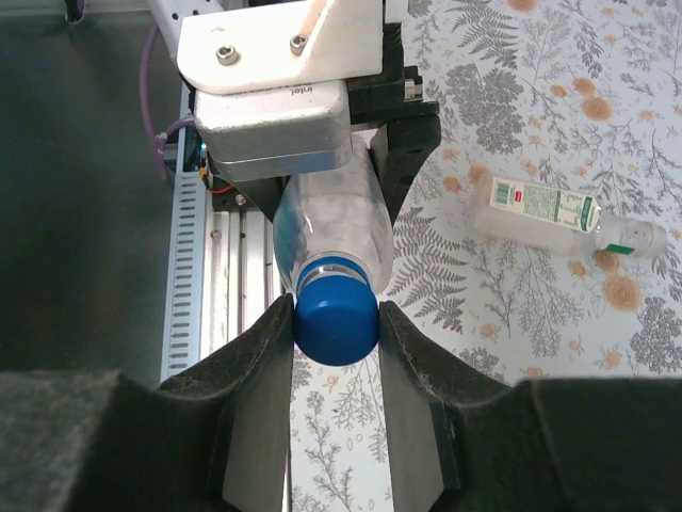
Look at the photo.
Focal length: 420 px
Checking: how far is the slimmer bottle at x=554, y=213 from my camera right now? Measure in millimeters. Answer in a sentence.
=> The distance between the lens and the slimmer bottle at x=554, y=213 is 441 mm.
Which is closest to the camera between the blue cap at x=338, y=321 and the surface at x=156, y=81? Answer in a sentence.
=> In this photo, of the blue cap at x=338, y=321 and the surface at x=156, y=81, the one closer to the camera is the blue cap at x=338, y=321.
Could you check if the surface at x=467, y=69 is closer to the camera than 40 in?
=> Yes
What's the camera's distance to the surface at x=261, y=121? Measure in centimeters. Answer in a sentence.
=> The camera is separated from the surface at x=261, y=121 by 10.9 cm.
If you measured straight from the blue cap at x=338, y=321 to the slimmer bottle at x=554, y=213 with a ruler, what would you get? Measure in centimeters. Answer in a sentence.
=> In the real scene, the blue cap at x=338, y=321 and the slimmer bottle at x=554, y=213 are separated by 38.4 cm, point to point.
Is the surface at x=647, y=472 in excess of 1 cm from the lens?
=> Yes
